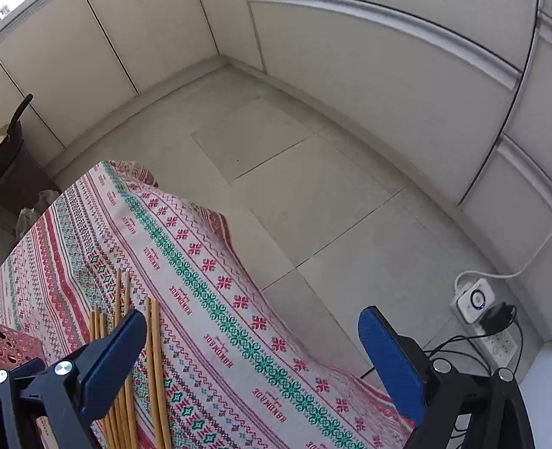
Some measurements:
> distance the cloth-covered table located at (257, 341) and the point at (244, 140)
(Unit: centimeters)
Roughly 67.3 centimeters.
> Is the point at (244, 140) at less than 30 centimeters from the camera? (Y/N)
N.
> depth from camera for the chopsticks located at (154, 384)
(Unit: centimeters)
Looks like 21.4 centimeters.
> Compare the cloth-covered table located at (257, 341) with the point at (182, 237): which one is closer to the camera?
The nearer one is the cloth-covered table located at (257, 341).
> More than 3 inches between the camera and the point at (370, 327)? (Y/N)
Y.
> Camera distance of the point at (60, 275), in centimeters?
29.5 centimeters from the camera.
